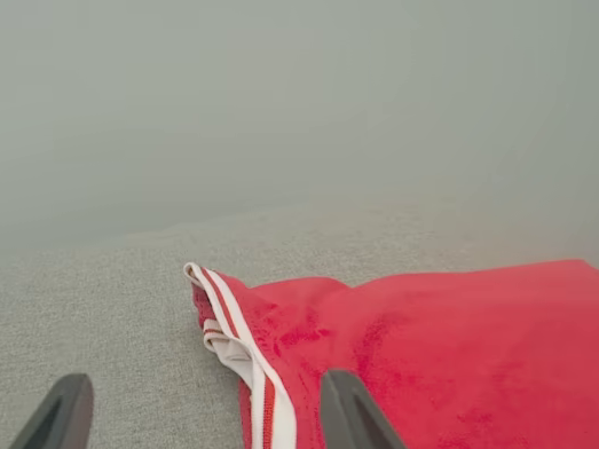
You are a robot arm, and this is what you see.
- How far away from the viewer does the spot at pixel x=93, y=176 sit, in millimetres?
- roughly 666 mm
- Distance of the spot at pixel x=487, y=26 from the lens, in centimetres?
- roughly 70.7 cm
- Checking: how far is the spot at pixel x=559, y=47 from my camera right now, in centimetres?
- roughly 73.8 cm
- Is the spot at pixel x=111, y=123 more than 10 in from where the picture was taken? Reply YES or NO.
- YES
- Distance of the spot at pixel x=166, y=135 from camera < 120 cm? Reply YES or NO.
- YES
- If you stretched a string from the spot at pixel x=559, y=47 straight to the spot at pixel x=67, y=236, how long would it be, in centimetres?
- roughly 62.6 cm
